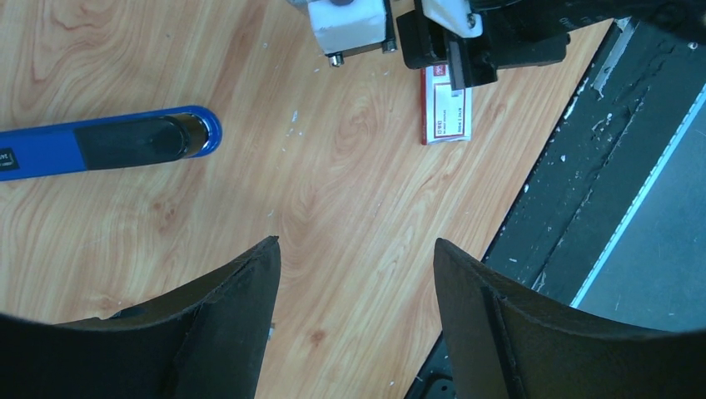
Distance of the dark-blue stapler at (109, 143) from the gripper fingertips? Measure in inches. ~6.4 in.
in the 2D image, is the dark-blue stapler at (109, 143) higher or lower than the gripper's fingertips Higher.
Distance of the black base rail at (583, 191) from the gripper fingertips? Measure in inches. ~11.4 in.
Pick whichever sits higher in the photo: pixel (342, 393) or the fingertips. The fingertips.
